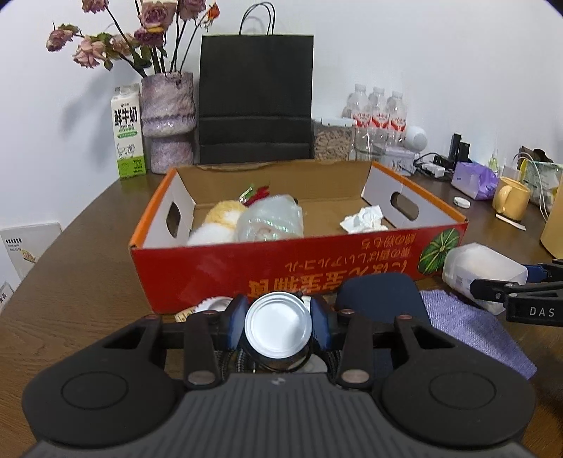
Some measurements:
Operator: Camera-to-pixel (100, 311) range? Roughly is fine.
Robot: Estimated at 205 mm.
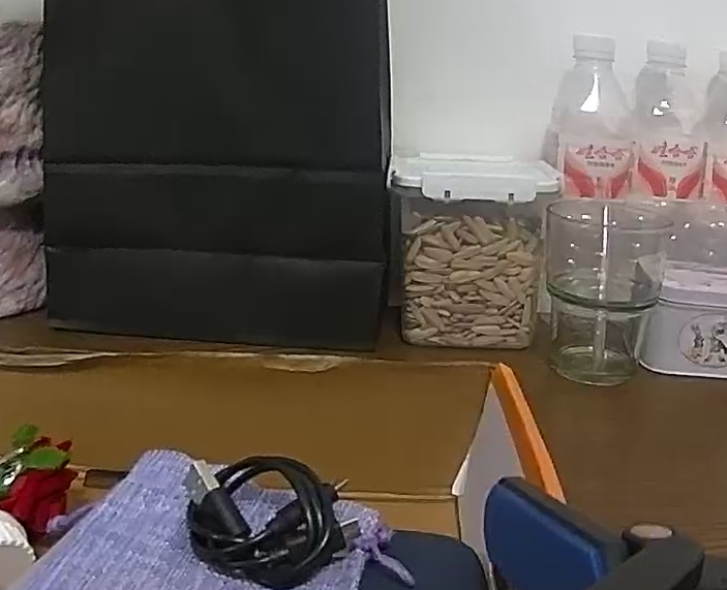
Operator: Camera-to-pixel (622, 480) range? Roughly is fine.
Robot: Estimated at 372 mm.
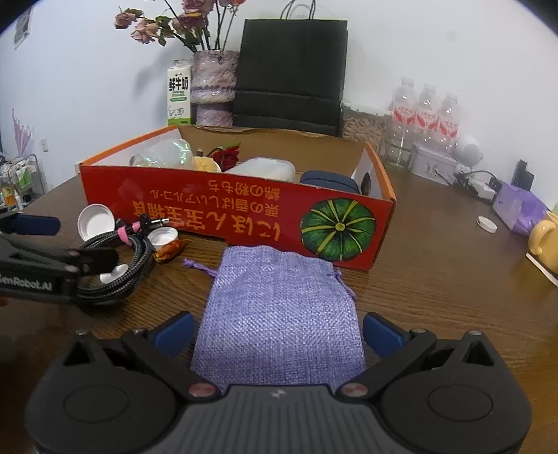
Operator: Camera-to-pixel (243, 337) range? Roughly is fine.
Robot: Estimated at 126 mm.
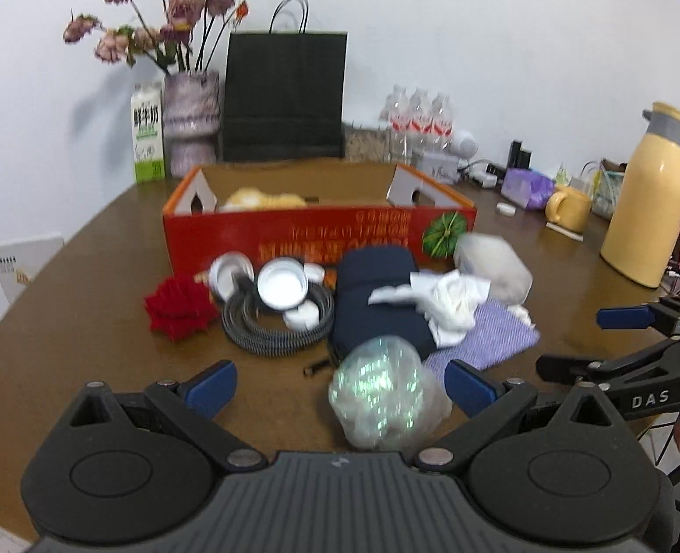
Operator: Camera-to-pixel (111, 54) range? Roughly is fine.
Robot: Estimated at 382 mm.
